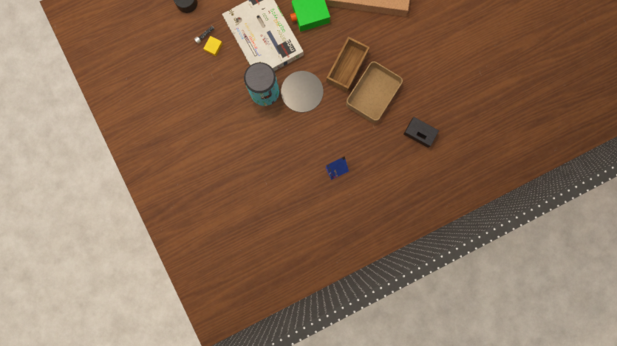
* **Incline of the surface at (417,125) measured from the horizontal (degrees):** 0 deg
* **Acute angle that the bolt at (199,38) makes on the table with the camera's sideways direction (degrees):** 42 deg
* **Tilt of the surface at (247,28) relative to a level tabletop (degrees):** 0 deg
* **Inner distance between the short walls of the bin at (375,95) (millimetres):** 111 millimeters
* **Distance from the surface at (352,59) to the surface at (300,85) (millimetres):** 134 millimeters
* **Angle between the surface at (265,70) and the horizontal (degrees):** 1 deg
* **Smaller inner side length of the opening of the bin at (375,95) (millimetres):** 80 millimeters
